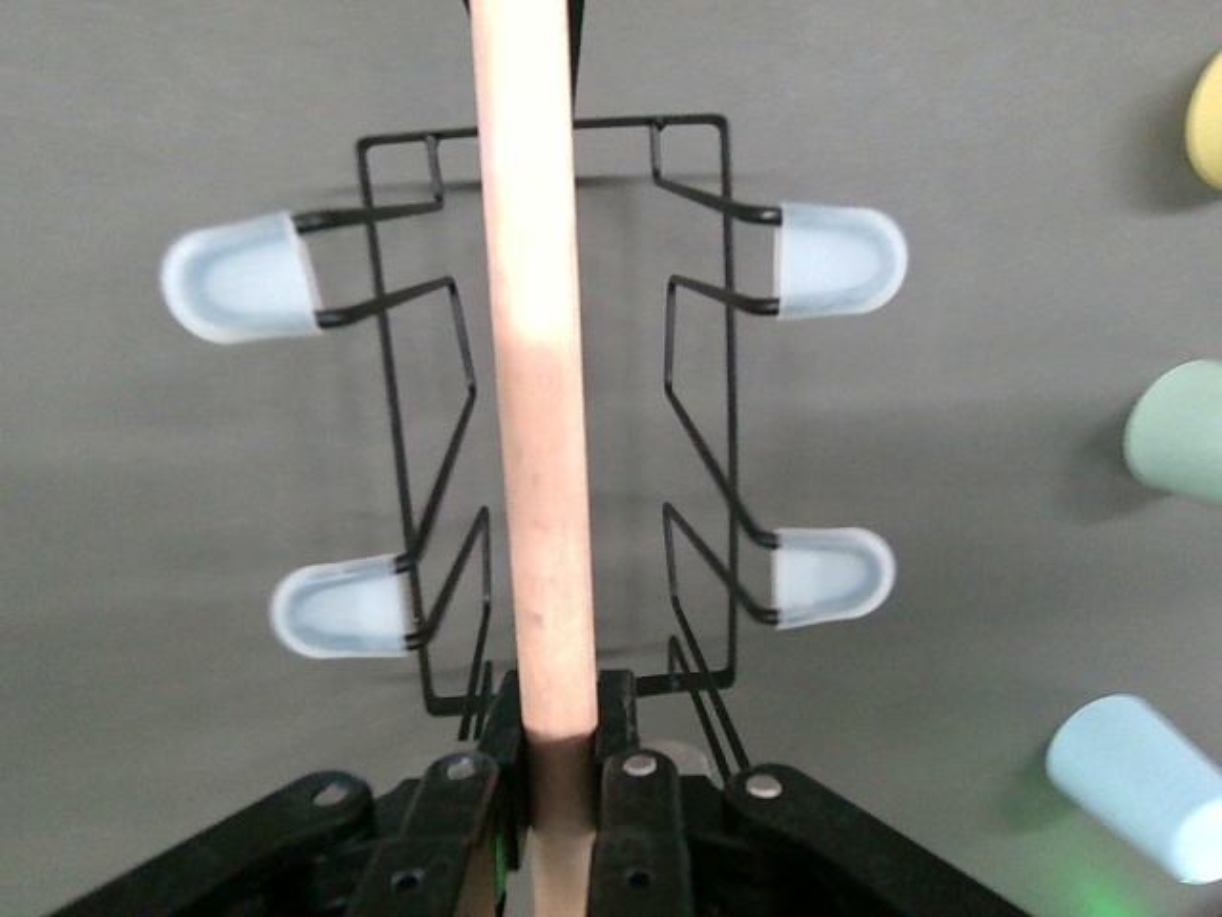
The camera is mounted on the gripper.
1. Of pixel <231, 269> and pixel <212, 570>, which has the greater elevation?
pixel <231, 269>
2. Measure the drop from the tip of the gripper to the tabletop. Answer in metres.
~0.212 m
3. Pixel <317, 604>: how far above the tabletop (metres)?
~0.213 m
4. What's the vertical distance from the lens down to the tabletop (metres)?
~0.350 m
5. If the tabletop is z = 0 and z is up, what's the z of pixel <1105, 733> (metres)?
~0.017 m
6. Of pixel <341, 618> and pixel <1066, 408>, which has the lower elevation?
pixel <1066, 408>
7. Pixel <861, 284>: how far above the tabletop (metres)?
~0.210 m
